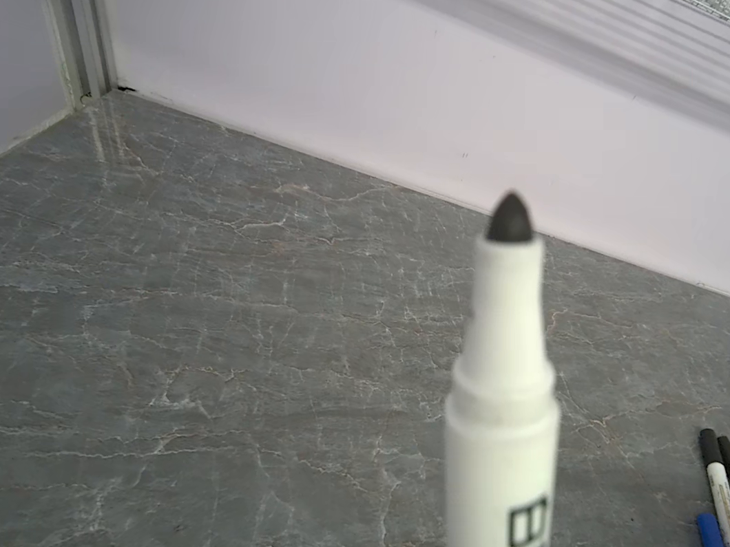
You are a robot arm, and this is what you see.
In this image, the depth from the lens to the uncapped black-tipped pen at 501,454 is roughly 4.9 centimetres.
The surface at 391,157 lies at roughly 58.0 centimetres from the camera.
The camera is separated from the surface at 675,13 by 42.5 centimetres.
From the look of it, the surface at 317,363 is 35.7 centimetres from the camera.
